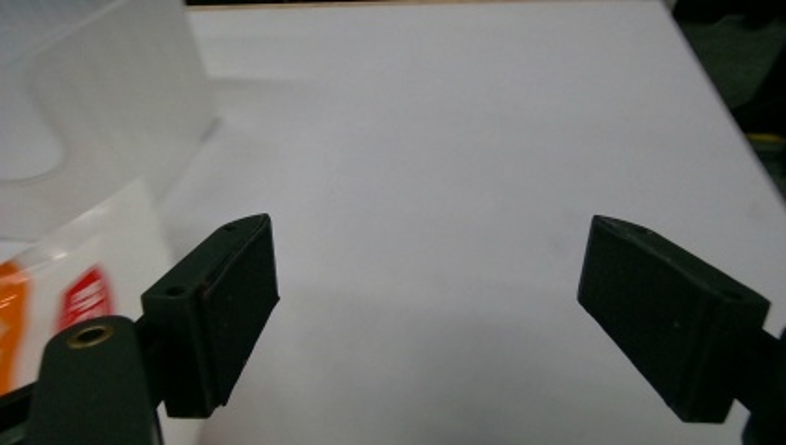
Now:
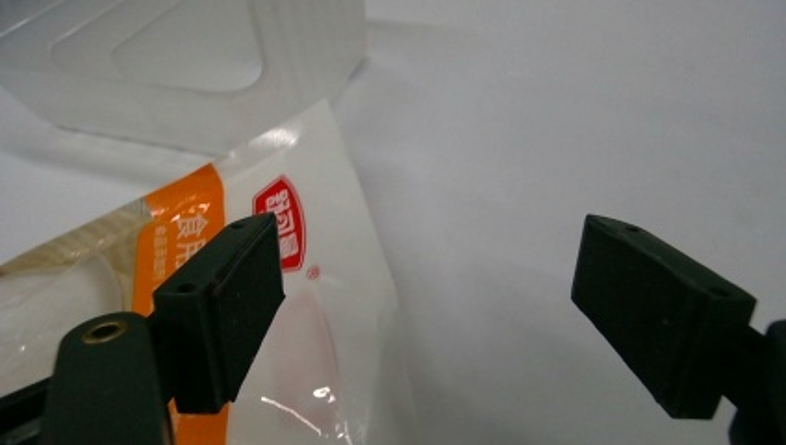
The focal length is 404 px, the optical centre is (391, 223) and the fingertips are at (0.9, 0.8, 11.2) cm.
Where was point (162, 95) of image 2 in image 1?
out of view
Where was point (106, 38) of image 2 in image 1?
out of view
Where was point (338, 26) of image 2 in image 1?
[171, 93]
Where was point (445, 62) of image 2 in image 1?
[296, 115]
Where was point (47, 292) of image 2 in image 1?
out of view
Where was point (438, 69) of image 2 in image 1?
[289, 123]
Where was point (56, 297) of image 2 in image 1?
out of view
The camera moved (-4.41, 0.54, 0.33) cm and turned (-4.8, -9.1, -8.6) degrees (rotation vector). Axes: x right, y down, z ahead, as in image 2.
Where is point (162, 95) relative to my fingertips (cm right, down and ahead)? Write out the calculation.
Same point in image 1: out of view, so can't triangulate
Estimated depth ≈ 19.4 cm
Right of the camera = (x - centre x) · depth / focal length = (162 - 391) · 19.4 / 404 = -11.0 cm
Down from the camera = (y - centre y) · depth / focal length = (95 - 223) · 19.4 / 404 = -6.1 cm
From the fingertips = (right, down, depth) - fingertips = (-11.0, -6.1, 19.4) - (0.9, 0.8, 11.2) = (-11.9, -6.9, 8.2) cm
Between the fingers? no
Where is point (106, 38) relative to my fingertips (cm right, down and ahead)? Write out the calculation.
Same point in image 1: out of view, so can't triangulate
Estimated depth ≈ 23.2 cm
Right of the camera ≈ -16.6 cm
Down from the camera ≈ -10.8 cm
From the fingertips = (right, down, depth) - fingertips = (-16.6, -10.8, 23.2) - (0.9, 0.8, 11.2) = (-17.5, -11.6, 12.0) cm
Between the fingers? no
